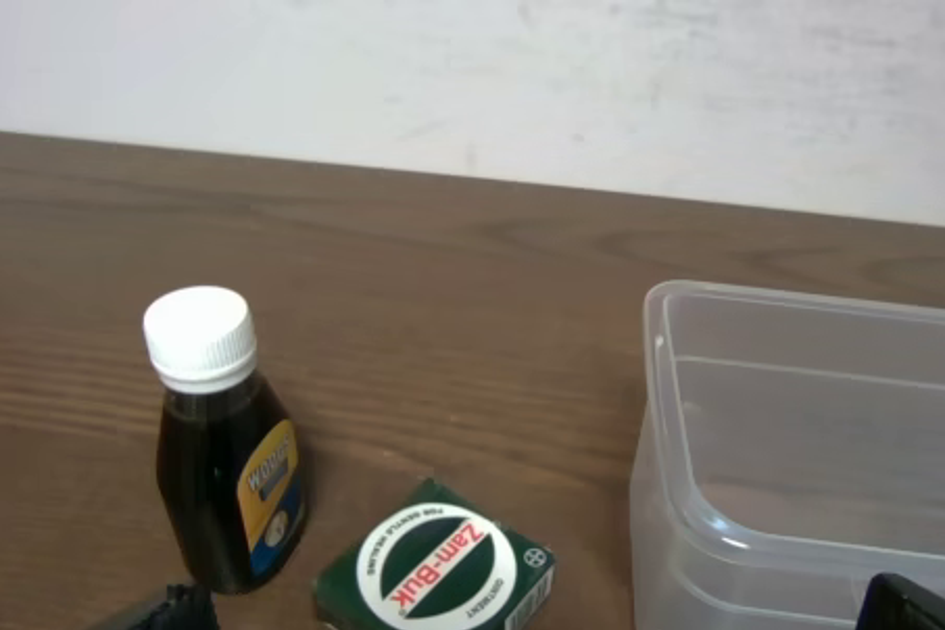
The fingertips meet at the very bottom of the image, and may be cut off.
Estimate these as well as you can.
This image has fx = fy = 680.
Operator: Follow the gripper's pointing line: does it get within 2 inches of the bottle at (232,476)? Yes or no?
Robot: no
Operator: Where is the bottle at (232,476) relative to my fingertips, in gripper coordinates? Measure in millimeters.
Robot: 94 millimeters left / 54 millimeters down / 112 millimeters forward
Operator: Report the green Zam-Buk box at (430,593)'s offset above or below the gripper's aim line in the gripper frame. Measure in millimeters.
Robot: 96 millimeters down
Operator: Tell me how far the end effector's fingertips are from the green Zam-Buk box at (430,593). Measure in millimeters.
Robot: 145 millimeters
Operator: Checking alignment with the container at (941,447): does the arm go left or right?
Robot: right
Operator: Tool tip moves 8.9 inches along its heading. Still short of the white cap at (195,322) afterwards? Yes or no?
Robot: no
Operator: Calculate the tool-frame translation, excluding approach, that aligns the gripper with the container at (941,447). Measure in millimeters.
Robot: 196 millimeters right / 96 millimeters down
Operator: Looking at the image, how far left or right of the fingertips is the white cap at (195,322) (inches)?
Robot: 3.8 inches left
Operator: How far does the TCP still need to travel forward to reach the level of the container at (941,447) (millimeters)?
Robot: 198 millimeters
